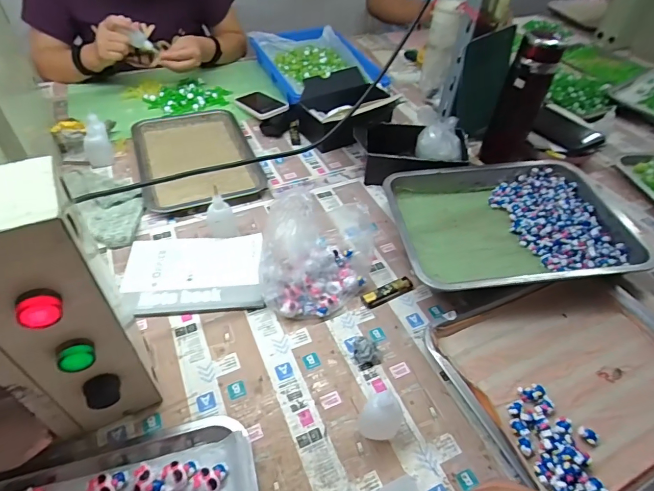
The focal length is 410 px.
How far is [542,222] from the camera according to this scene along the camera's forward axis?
1.978 ft

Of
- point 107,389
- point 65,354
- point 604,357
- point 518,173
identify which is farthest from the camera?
point 518,173

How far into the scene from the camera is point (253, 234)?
0.66 meters

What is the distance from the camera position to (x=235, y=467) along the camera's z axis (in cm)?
40.8

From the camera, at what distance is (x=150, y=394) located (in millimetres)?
440

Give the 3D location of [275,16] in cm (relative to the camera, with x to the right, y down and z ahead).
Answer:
(-23.5, -105.1, 186.4)

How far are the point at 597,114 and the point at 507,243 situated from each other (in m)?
0.37

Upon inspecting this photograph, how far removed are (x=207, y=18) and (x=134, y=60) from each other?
20.9 cm

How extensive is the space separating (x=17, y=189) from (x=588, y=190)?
69.3 cm

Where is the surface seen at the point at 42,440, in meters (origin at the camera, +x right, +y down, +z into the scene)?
(-0.285, 0.195, 0.407)

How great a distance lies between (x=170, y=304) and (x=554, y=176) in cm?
61.1

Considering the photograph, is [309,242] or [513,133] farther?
[513,133]

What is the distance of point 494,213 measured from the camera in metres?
0.66

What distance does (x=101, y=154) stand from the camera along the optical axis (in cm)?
74.8

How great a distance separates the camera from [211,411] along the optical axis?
459 mm

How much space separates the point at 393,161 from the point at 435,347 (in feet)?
1.09

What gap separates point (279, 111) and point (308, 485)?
0.69 m

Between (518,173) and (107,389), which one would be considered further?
(518,173)

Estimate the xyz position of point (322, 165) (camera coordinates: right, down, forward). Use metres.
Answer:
(-0.008, -0.155, 0.784)

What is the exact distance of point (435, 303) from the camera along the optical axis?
22.45 inches

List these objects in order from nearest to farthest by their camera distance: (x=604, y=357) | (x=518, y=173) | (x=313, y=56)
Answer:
(x=604, y=357), (x=518, y=173), (x=313, y=56)

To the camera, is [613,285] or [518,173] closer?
[613,285]

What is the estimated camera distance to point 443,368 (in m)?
0.49
